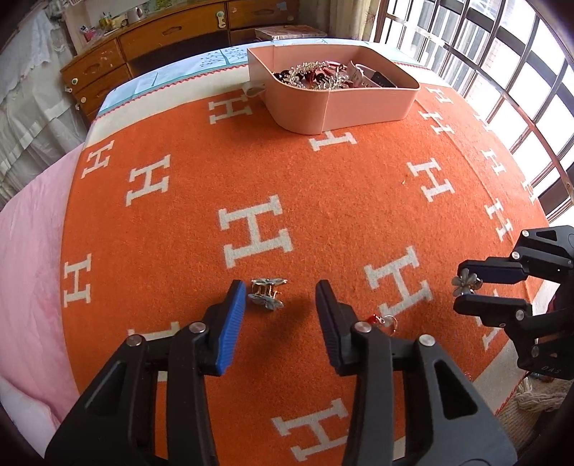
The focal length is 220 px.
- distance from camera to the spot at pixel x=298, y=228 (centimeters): 15
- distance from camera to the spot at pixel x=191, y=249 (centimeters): 14
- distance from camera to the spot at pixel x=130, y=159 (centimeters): 18
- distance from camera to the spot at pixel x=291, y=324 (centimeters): 12
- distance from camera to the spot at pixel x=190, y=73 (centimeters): 26
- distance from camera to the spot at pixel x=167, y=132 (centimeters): 19
